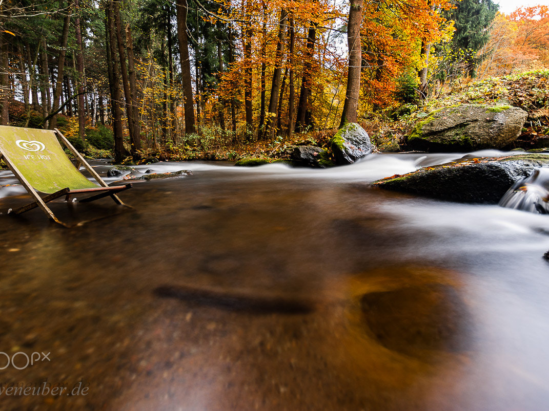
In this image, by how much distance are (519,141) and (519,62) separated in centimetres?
2118

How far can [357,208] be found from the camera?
4167mm

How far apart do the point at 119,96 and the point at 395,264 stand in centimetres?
1141

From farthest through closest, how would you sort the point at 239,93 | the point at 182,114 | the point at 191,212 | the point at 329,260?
the point at 182,114 → the point at 239,93 → the point at 191,212 → the point at 329,260

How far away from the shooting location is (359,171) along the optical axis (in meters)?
7.37

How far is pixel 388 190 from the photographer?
521 centimetres

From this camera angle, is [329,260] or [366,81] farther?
[366,81]

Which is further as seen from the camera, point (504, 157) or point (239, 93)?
point (239, 93)

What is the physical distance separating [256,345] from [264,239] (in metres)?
1.60

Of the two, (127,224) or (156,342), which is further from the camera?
(127,224)

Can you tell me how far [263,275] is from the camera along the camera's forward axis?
2125 millimetres

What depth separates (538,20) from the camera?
100ft

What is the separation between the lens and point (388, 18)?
13.0m

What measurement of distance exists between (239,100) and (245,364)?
1562cm

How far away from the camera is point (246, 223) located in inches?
138

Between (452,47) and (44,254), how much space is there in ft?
85.5

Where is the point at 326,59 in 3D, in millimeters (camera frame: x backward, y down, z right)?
(-12547, -7016, 2436)

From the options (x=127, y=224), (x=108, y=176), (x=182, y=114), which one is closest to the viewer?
(x=127, y=224)

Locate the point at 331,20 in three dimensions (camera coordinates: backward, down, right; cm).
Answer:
(-1151, -812, 246)

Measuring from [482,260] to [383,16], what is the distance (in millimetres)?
14499

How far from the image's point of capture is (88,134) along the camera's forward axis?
21303 mm

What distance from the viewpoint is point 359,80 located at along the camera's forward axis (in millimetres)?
9066

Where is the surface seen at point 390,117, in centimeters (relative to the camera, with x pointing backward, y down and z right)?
(-1320, -439, 574)
